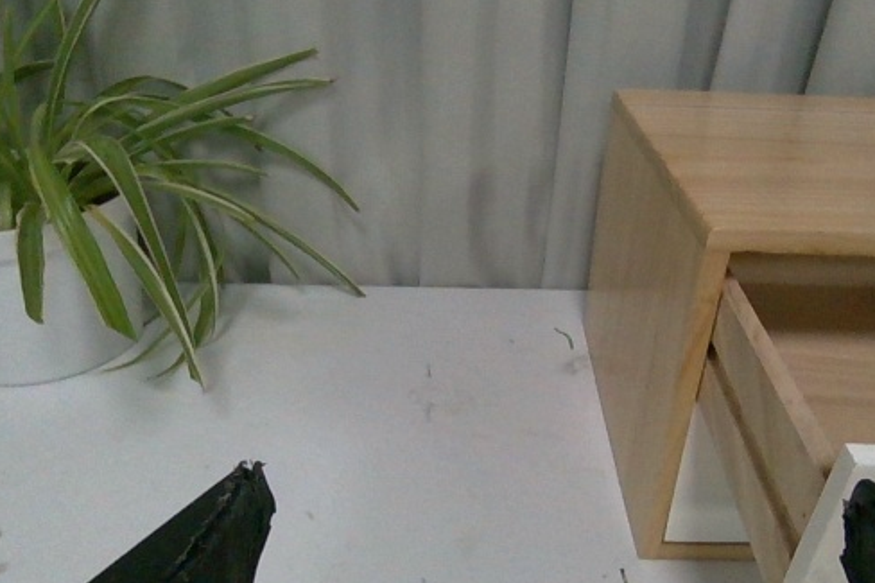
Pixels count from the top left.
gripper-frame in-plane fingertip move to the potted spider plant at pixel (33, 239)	left 10.4 in; down 3.7 in
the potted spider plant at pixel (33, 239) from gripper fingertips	16.2 in
